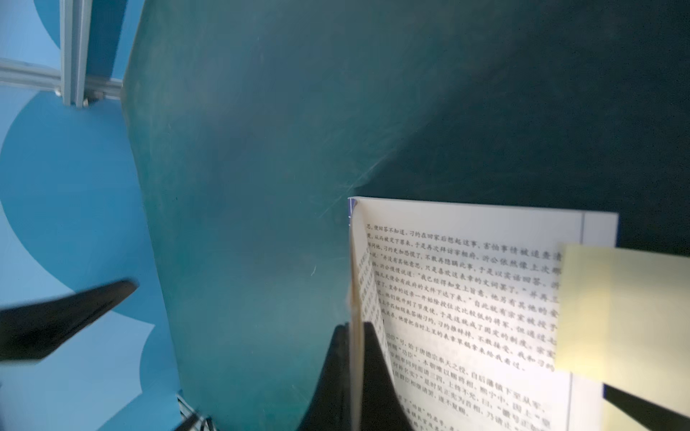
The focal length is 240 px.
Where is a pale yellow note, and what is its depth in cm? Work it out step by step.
Position in the image: (624, 320)
Edges: (622, 389), (630, 250)
Apparent size = √((630 − 622)² + (389 − 250)²) = 139 px
True size ≈ 5.1 cm
Distance = focal length × true size / apparent size = 240 × 5.1 / 139 = 8.8 cm
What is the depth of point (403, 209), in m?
0.140
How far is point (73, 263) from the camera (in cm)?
51.4
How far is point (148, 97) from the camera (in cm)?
46.2
